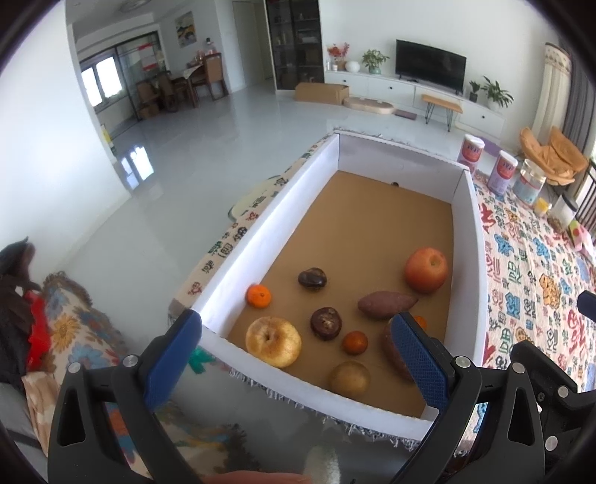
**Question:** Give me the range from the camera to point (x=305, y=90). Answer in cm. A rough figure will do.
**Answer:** 248 centimetres

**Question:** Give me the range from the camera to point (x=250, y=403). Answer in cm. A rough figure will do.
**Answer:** 69 centimetres

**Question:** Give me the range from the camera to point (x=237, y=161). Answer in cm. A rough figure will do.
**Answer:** 173 centimetres

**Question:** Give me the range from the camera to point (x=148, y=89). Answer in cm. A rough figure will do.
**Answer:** 321 centimetres

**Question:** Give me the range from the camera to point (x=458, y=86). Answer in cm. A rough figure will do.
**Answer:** 170 centimetres

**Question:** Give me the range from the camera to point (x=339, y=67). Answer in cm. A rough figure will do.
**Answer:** 235 centimetres

